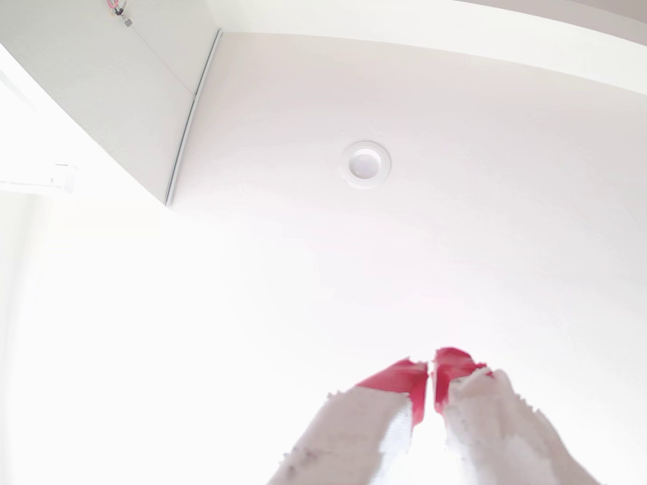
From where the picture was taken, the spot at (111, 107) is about 28.0 inches away.
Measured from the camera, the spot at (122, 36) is 27.5 inches away.
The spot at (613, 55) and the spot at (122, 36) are 33.2 inches apart.
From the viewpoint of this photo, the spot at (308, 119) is 37.7 inches away.
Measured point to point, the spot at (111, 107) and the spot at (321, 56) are 17.3 inches apart.
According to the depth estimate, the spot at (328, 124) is 37.5 inches from the camera.
